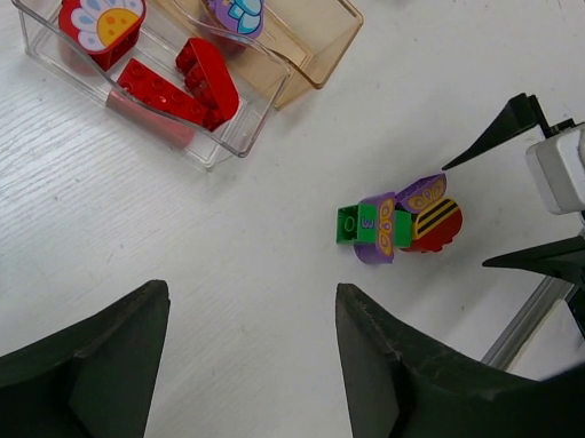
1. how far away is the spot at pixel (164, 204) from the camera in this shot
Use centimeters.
about 33.3 cm
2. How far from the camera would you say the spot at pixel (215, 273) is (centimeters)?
about 34.6 cm
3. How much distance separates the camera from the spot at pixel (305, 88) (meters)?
about 0.343 m
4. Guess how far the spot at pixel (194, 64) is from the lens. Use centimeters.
about 33.1 cm
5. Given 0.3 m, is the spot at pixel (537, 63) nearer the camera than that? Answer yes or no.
no
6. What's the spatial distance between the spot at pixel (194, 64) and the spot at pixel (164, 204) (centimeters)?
about 10.5 cm
